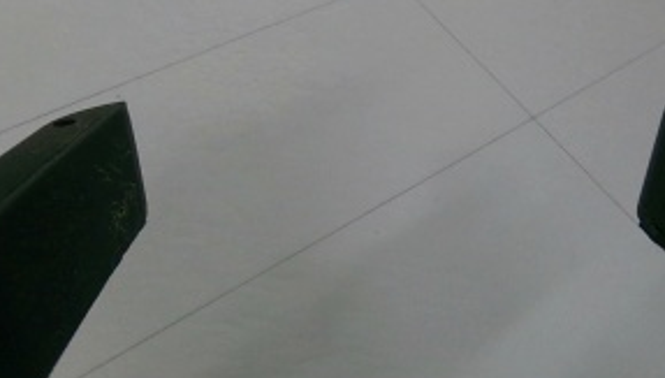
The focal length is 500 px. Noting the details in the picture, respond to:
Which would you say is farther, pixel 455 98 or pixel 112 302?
pixel 455 98

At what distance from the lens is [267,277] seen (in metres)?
0.16

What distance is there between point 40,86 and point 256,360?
0.431 feet

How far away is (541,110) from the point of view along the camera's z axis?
0.622 feet

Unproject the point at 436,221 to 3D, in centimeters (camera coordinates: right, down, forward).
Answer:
(3.5, 1.1, 16.7)

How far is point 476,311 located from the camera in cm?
15.4

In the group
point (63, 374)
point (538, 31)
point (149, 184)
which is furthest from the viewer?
point (538, 31)

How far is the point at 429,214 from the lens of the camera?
169 mm

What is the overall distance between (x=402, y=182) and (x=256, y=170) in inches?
2.00

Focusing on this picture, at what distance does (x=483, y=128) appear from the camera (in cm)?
18.6

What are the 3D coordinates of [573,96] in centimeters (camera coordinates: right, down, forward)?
(9.6, -3.7, 19.3)

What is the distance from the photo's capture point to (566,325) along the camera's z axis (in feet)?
0.50

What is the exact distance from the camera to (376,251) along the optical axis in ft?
0.53

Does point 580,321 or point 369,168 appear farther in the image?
point 369,168

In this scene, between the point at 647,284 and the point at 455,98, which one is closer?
the point at 647,284

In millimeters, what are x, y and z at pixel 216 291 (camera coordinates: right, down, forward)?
(-35, 31, 156)

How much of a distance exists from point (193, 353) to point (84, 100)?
10.4 cm

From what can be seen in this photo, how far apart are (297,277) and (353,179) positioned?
0.04 meters

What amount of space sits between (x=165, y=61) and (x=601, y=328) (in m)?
0.18

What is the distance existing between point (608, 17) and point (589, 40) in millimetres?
19

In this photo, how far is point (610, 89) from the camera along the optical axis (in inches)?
7.68

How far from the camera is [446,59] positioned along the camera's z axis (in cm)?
20.1

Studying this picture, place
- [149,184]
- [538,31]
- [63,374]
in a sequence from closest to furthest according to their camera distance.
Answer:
[63,374]
[149,184]
[538,31]
